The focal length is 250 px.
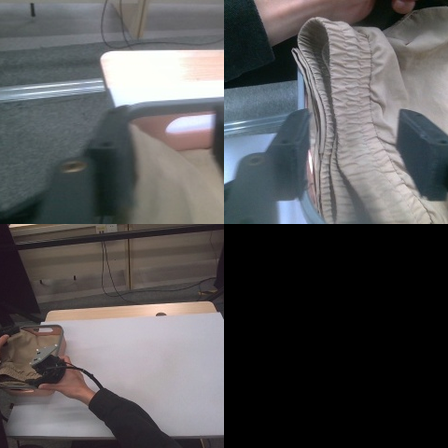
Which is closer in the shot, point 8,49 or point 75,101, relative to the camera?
point 75,101

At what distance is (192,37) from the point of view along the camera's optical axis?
64.59 inches

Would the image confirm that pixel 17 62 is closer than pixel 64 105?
No

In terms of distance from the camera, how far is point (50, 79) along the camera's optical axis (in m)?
1.230

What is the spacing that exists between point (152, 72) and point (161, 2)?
1225mm

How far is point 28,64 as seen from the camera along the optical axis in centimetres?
128.2

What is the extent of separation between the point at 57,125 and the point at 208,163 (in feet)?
2.970

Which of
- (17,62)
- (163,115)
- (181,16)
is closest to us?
(163,115)

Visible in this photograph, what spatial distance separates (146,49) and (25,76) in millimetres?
694

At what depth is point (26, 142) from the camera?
3.267 feet

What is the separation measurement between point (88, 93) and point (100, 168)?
1.123 metres

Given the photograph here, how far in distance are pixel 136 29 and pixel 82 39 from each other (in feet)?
1.090

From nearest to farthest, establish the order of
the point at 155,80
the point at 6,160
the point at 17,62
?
the point at 155,80, the point at 6,160, the point at 17,62

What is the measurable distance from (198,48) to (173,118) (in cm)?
153.4

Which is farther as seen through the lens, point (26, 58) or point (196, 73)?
point (26, 58)

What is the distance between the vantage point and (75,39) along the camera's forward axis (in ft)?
4.766

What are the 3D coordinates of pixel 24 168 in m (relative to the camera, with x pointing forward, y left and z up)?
(0.927, 0.305, -0.201)

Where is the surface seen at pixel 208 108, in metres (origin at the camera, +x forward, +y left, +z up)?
(0.174, -0.071, 0.003)

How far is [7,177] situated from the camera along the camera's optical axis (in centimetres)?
90.1

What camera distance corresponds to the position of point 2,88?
1.159m

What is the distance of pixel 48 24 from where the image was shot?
1.512 m

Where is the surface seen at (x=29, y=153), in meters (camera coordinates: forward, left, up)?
(0.965, 0.301, -0.155)

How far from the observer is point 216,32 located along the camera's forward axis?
171.9 centimetres
